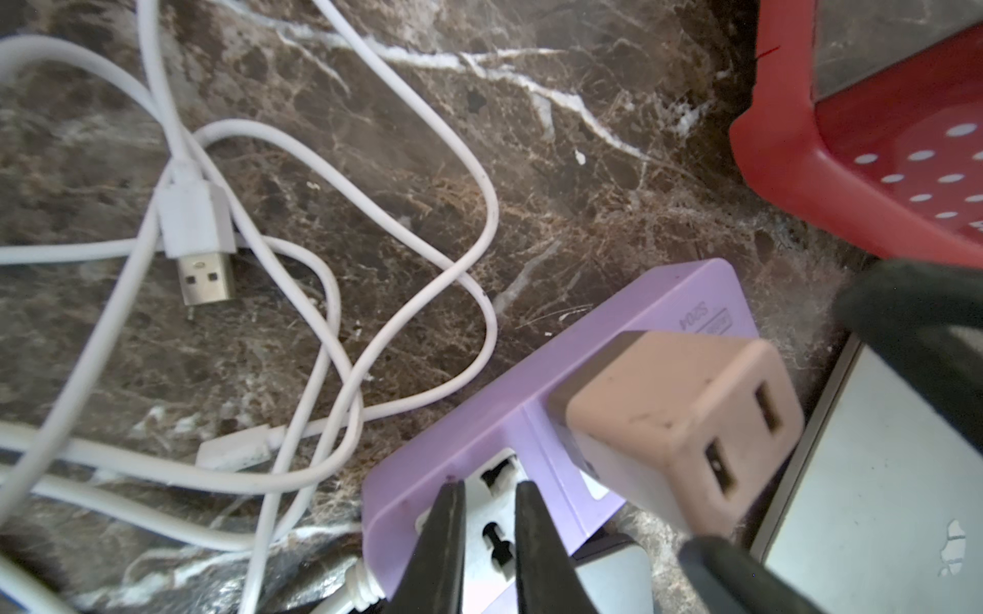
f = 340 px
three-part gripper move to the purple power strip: 7.5 cm to the right, 3.3 cm up and 5.3 cm forward
